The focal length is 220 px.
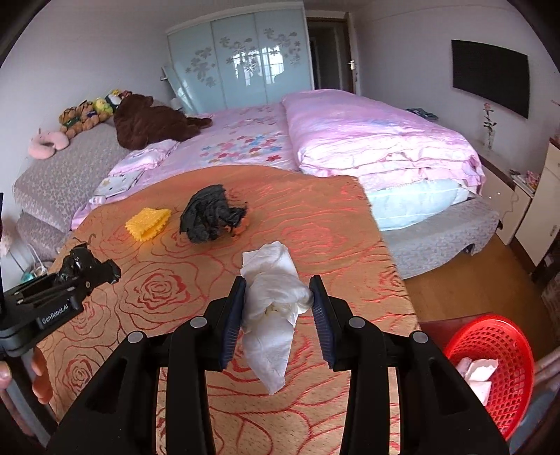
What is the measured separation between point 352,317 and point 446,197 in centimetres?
88.3

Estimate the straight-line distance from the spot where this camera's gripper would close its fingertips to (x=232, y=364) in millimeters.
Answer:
88

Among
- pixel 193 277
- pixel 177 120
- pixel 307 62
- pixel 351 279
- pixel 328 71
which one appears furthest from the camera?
pixel 328 71

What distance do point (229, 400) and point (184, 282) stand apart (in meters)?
0.139

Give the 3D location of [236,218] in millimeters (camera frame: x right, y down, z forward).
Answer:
(-50, -14, 254)

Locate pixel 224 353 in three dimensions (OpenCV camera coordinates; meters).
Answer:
(-0.018, 0.042, 0.064)

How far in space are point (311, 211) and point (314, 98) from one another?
132.8cm

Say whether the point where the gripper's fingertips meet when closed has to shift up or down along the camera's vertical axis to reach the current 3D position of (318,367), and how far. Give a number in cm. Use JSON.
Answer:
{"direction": "down", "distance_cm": 7.3}

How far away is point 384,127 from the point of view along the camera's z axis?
25.15 inches

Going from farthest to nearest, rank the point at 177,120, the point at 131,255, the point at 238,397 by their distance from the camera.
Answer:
the point at 177,120, the point at 131,255, the point at 238,397

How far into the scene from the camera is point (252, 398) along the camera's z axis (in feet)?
0.423

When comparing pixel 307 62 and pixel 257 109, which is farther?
pixel 307 62

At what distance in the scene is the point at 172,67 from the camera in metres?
2.425

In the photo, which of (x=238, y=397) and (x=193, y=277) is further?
(x=193, y=277)

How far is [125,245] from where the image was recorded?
28.0cm

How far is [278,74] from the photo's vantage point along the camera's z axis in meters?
2.780

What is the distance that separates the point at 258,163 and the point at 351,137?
354mm

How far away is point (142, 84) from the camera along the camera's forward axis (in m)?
1.783

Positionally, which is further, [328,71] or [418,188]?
[328,71]

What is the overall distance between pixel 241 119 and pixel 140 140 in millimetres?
797

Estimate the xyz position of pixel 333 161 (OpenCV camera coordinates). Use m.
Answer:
(0.164, -0.203, 0.604)

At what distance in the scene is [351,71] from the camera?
266.1 centimetres

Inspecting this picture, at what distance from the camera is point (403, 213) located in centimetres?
67.9

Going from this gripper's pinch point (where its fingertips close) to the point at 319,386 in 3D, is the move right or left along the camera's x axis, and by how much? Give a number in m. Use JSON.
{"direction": "right", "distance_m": 0.031}

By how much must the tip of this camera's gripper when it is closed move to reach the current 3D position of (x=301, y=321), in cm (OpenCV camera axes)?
(2.0, 4.4, 4.9)

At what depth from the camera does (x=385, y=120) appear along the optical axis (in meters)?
0.723

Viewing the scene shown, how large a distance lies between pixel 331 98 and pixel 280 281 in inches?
59.67
